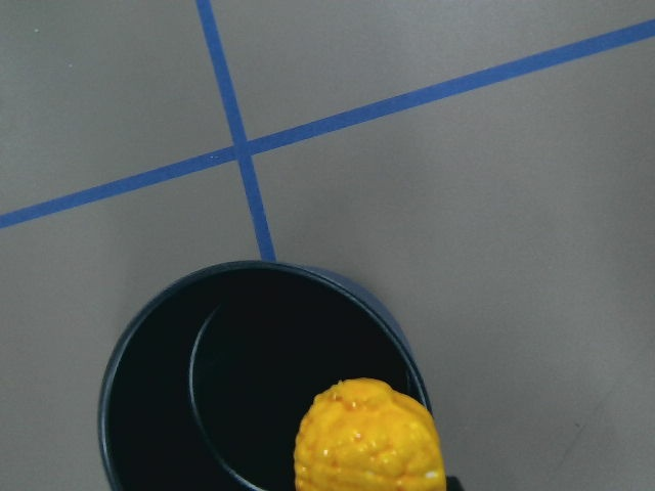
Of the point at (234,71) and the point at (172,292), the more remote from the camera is the point at (234,71).
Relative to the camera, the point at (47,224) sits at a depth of 35.6 centimetres.
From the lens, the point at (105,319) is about 34.8 centimetres away.
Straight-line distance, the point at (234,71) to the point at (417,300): 20.1 centimetres.
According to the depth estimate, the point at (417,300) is 31.0 centimetres from the camera.
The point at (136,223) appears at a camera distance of 34.3 centimetres.
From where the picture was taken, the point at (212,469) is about 31.9 centimetres away.
